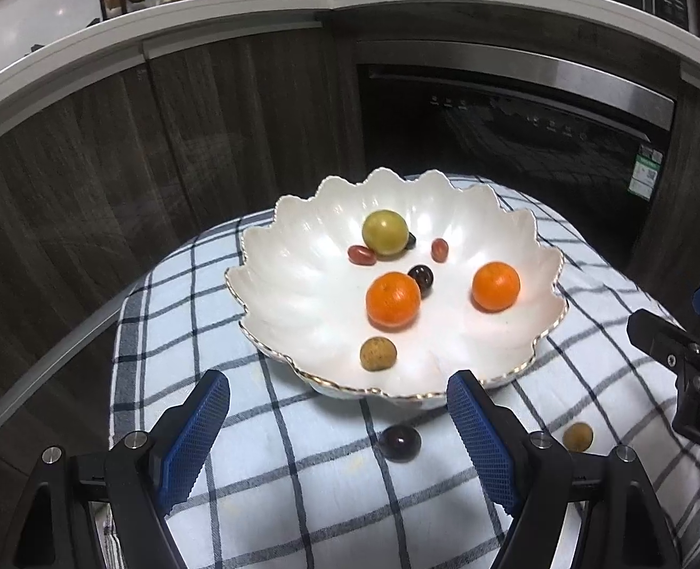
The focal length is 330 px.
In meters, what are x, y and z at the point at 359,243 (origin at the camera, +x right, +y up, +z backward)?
(0.010, 0.045, -0.361)

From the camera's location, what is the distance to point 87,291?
372mm

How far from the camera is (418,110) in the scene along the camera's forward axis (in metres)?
0.548

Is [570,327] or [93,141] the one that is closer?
[570,327]

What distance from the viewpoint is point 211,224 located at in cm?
51.7

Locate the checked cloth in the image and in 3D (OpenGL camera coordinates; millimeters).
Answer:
[315, 510], at (-21, -146, -174)

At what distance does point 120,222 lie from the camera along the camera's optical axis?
38.4cm

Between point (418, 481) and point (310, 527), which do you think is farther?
point (418, 481)

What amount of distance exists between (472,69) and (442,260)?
35.9 cm

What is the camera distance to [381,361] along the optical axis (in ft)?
0.774

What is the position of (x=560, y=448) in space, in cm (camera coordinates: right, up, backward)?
(5.5, -4.2, -6.4)

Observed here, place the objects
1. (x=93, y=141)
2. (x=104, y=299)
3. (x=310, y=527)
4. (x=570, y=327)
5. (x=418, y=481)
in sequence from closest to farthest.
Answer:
(x=310, y=527) < (x=418, y=481) < (x=570, y=327) < (x=93, y=141) < (x=104, y=299)

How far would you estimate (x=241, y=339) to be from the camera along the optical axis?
0.930 feet

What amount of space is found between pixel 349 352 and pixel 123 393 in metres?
0.210

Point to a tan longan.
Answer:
(377, 353)

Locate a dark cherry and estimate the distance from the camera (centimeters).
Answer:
[399, 442], 19.1 centimeters

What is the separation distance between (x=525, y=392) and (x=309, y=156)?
1.899ft

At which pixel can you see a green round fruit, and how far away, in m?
(385,230), 0.321 m

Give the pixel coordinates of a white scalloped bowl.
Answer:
(288, 297)

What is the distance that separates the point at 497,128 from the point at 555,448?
552 mm

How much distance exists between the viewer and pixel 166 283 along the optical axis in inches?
13.79

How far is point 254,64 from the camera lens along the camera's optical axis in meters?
0.438
